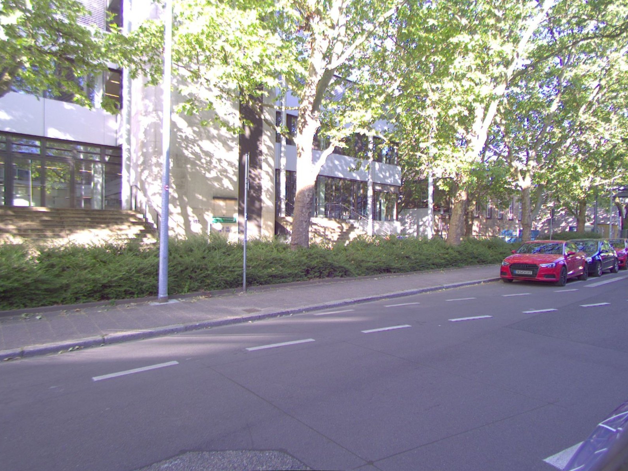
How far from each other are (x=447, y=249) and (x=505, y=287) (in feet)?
16.0

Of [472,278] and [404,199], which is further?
[404,199]

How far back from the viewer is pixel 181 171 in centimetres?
1648

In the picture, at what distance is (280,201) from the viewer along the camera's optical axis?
21195mm

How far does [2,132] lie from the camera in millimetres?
16265

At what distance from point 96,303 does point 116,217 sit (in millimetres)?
8710

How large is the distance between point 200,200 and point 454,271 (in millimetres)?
10923

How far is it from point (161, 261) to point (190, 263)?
1211 mm

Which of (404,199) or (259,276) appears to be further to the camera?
(404,199)

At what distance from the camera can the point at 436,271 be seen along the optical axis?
14673mm

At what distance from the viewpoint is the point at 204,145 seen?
1717cm

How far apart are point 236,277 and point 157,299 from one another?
77.7 inches

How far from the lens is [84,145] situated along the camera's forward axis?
2088 cm

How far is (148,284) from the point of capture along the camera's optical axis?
7.99 metres

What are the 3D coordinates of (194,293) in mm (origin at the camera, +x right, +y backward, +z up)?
(-2633, -8514, -1221)

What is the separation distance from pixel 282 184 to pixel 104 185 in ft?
30.3

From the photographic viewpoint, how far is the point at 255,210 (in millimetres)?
19091

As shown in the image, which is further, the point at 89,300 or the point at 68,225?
the point at 68,225

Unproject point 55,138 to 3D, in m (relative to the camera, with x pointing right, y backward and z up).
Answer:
(-12.02, -17.58, 4.34)

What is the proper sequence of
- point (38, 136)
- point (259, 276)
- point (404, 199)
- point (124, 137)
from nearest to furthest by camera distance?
point (259, 276) → point (124, 137) → point (38, 136) → point (404, 199)

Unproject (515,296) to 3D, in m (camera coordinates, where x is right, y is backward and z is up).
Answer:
(5.05, -10.02, -1.46)

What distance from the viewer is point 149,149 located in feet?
53.0

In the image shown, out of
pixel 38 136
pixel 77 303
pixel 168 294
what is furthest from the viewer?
pixel 38 136
